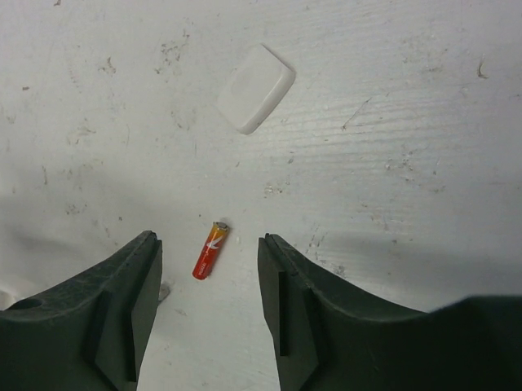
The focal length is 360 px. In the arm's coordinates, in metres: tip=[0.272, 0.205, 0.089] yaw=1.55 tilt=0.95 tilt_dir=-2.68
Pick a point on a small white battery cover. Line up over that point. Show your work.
Small white battery cover: pixel (260, 81)
Where the gripper would land: (284, 217)
Offset right in the image ≈ -0.015 m
Offset up in the image ≈ 0.084 m
Image right, in the arm's axes = (cos(yaw), sin(yaw)) = (cos(1.55), sin(1.55)) = (0.021, 1.000)
Image up, in the arm's axes = (-sin(yaw), cos(yaw)) = (-1.000, 0.021)
Move = offset right * image right + offset up * image up = -0.015 * (0.021, 1.000) + 0.084 * (-1.000, 0.021) = (-0.084, -0.013) m
Goal = tip + move = (0.272, 0.205) + (-0.084, -0.013) = (0.188, 0.192) m
Length of the move = sqrt((-0.084)^2 + (-0.013)^2) = 0.085 m
Already lined up (within 0.02 m)? 0.085 >= 0.02, so no
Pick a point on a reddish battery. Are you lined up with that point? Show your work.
Reddish battery: pixel (219, 230)
Where the gripper would land: (284, 217)
Offset right in the image ≈ -0.042 m
Offset up in the image ≈ -0.011 m
Image right, in the arm's axes = (cos(yaw), sin(yaw)) = (cos(1.55), sin(1.55)) = (0.021, 1.000)
Image up, in the arm's axes = (-sin(yaw), cos(yaw)) = (-1.000, 0.021)
Move = offset right * image right + offset up * image up = -0.042 * (0.021, 1.000) + (-0.011) * (-1.000, 0.021) = (0.010, -0.042) m
Goal = tip + move = (0.272, 0.205) + (0.010, -0.042) = (0.282, 0.163) m
Length of the move = sqrt(0.010^2 + (-0.042)^2) = 0.043 m
Lined up (within 0.02 m)? 0.043 >= 0.02, so no
